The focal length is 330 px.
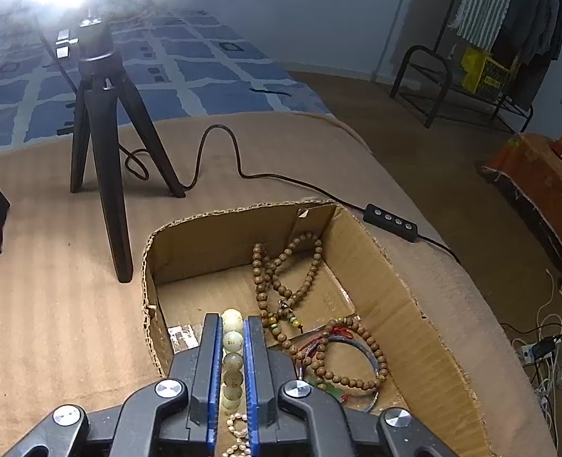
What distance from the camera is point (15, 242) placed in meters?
0.23

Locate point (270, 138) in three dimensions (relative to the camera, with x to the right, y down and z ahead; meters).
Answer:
(-0.013, -0.125, 0.446)

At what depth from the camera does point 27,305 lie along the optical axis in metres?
0.20

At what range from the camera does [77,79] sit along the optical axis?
510mm

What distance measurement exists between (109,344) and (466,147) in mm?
1905

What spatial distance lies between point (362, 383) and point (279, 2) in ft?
5.48

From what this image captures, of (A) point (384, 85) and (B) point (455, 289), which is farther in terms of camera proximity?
(A) point (384, 85)

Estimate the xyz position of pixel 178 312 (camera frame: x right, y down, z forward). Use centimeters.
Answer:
(-7.6, 6.3, 23.2)

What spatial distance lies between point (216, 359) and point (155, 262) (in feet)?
0.49

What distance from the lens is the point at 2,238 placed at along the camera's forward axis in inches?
9.13

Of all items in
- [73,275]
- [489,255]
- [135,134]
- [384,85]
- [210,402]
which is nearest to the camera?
[210,402]

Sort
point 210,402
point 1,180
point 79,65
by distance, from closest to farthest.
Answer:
point 210,402
point 79,65
point 1,180

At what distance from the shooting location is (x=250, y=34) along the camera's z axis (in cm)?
143.1

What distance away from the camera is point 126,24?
2.450 ft

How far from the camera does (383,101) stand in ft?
5.50

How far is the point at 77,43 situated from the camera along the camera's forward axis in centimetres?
16.1

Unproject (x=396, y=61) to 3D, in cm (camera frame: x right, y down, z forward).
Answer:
(79.6, -108.1, 186.8)

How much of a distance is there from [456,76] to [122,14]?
1.74 metres

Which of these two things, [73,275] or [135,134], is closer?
[73,275]

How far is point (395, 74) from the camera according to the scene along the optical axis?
1.94 m

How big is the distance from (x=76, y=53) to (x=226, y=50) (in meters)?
0.69

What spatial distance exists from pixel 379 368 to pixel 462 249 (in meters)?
0.90

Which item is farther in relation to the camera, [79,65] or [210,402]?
[79,65]
